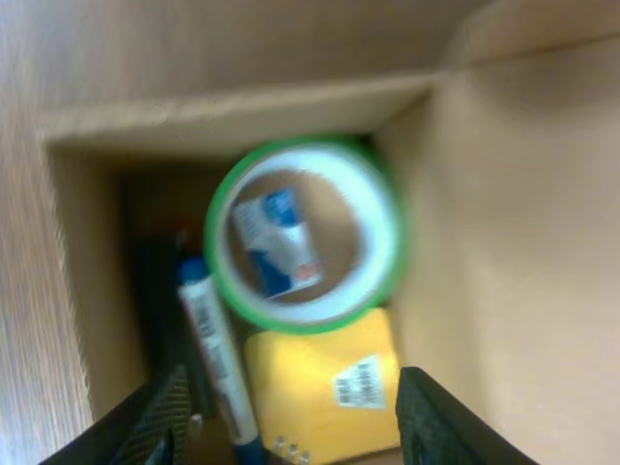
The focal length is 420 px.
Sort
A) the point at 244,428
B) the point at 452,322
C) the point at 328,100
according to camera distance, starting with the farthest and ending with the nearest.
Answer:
the point at 244,428
the point at 452,322
the point at 328,100

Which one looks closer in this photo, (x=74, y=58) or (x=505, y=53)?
(x=505, y=53)

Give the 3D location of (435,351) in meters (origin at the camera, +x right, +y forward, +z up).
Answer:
(0.056, 0.189, -0.053)

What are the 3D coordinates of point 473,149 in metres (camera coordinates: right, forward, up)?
(0.056, 0.146, 0.029)

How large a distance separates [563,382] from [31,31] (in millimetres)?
290

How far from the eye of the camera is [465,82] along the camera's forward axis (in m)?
0.144

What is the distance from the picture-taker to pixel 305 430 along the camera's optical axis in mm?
224

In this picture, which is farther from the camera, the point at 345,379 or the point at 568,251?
the point at 345,379

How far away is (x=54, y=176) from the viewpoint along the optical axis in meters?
0.127

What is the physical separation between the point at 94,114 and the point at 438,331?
0.204 metres

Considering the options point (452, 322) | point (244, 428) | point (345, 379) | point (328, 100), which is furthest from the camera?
point (345, 379)

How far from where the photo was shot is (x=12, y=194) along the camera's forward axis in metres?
0.212

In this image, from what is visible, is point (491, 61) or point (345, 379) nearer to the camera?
point (491, 61)

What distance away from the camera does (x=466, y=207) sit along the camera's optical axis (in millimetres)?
148

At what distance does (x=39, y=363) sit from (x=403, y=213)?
20.3 cm

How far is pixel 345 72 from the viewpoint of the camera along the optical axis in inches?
9.57

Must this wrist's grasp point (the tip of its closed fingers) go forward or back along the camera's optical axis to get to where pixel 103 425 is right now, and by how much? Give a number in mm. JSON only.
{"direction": "back", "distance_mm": 31}

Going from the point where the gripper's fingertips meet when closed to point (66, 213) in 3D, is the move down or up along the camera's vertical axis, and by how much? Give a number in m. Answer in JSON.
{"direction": "up", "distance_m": 0.041}

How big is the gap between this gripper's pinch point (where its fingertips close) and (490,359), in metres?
0.088

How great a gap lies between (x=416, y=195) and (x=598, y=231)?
0.213 feet

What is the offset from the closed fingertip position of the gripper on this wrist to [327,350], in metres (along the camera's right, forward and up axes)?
(0.013, 0.131, -0.029)

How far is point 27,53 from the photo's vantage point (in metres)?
0.213

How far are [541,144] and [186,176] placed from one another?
0.535ft

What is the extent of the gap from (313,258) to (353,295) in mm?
38

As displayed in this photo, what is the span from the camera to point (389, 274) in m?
0.196

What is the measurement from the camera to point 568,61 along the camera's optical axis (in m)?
0.141

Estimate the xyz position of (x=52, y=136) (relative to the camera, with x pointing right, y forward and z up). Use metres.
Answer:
(-0.078, 0.124, 0.029)
